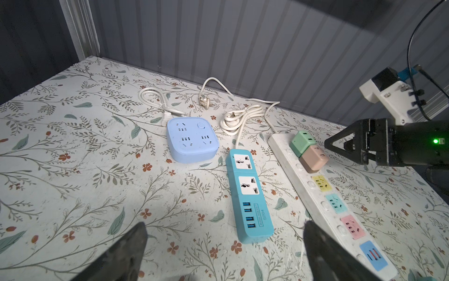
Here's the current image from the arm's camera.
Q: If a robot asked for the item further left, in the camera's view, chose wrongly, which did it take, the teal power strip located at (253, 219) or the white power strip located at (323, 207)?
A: the white power strip
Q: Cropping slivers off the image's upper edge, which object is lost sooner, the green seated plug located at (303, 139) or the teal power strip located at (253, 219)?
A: the green seated plug
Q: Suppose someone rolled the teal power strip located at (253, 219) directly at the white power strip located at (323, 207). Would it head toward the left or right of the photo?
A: right
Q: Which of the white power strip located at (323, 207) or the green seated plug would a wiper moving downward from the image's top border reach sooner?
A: the green seated plug
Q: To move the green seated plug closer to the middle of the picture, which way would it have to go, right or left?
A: left
